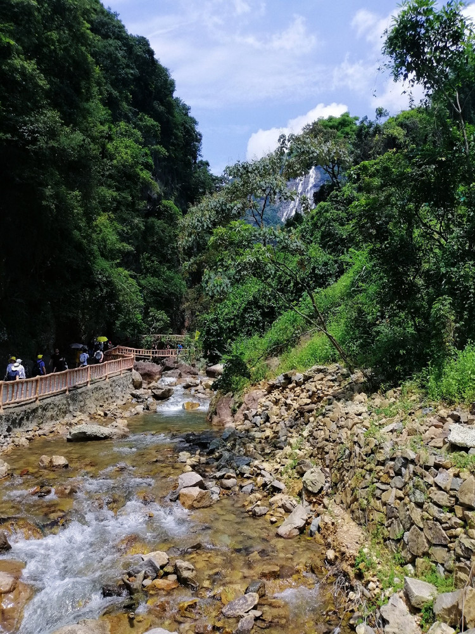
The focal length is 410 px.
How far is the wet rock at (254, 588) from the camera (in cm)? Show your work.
Edge pixels: (245, 590), (265, 590)
Physical size ≈ 27.0 cm
Size in pixels = 265 - 245 = 20 px
Distance from the camera = focal length × physical size / size in pixels = 410 × 27.0 / 20 = 553.5 cm
